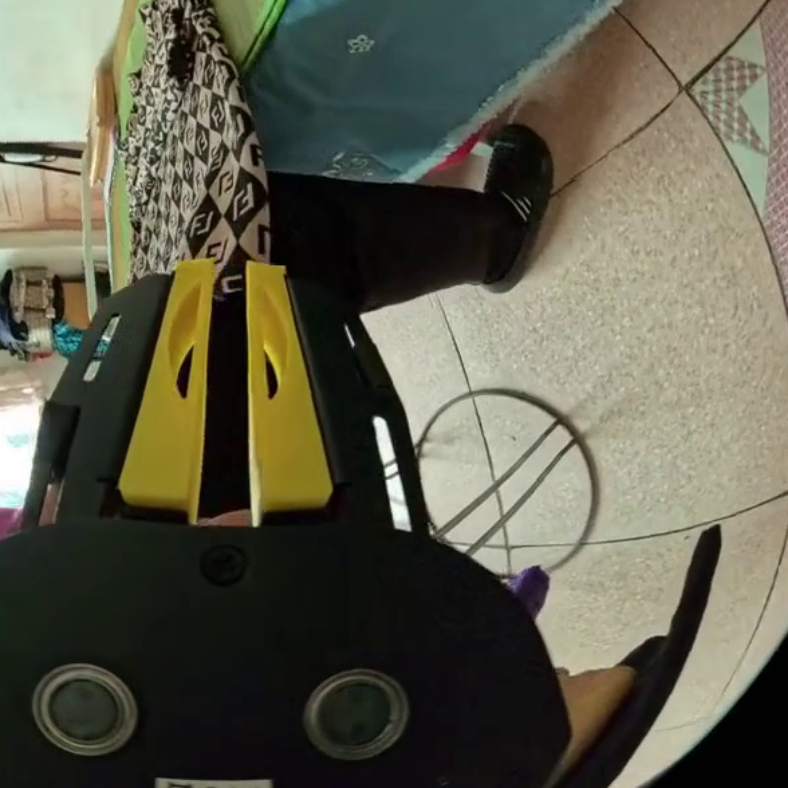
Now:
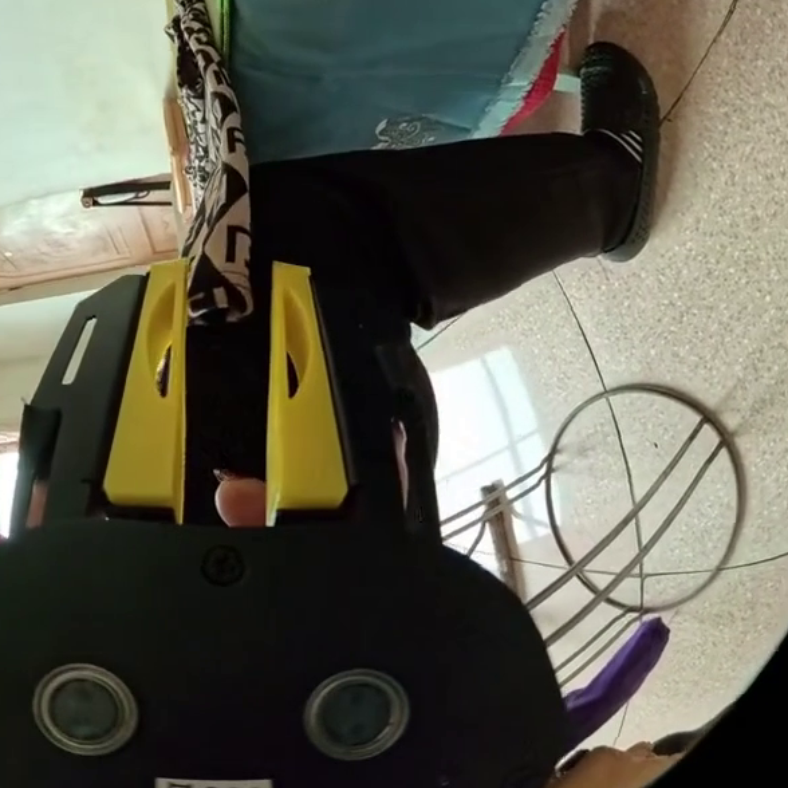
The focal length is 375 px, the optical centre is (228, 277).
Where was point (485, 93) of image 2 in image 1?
[423, 149]
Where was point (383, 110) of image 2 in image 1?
[346, 145]
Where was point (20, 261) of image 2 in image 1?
out of view
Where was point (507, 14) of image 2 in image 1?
[460, 97]
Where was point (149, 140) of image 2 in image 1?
[70, 105]
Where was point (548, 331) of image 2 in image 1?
[424, 339]
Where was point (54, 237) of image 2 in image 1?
out of view
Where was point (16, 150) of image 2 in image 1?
out of view
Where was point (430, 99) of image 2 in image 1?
[381, 145]
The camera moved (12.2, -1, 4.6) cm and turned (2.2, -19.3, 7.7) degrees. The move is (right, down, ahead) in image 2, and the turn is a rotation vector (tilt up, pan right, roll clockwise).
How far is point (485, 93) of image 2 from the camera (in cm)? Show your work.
Match in image 1: (423, 149)
Lens distortion: too large to triangulate
Estimated depth ≈ 37.3 cm
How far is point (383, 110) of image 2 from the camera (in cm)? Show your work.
Match in image 1: (346, 145)
Lens distortion: too large to triangulate
Estimated depth ≈ 38.5 cm
